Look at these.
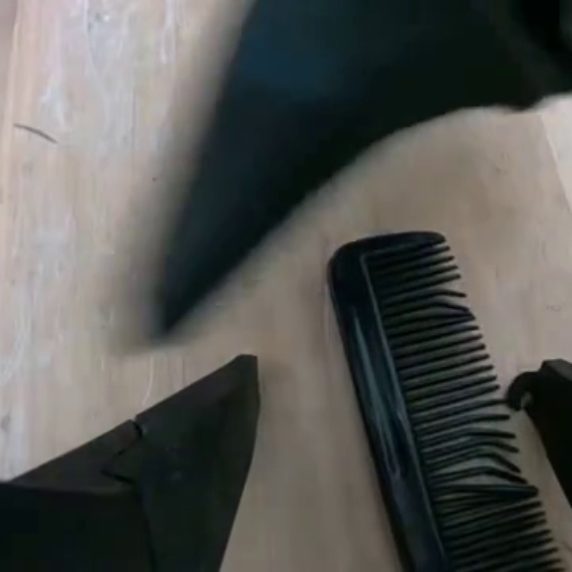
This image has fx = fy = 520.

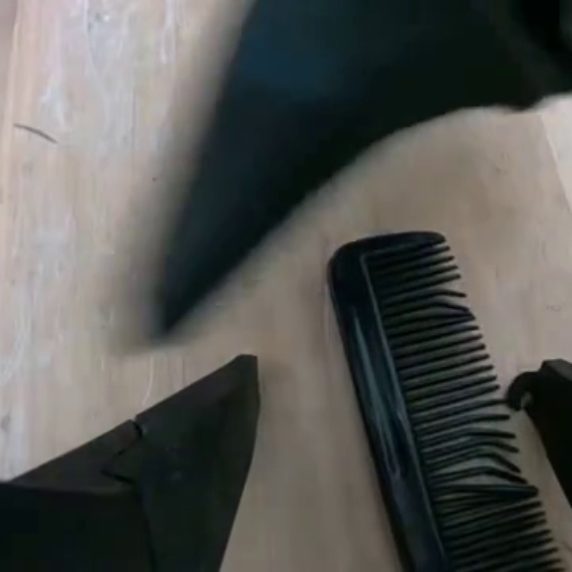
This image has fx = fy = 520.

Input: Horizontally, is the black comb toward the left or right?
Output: Right
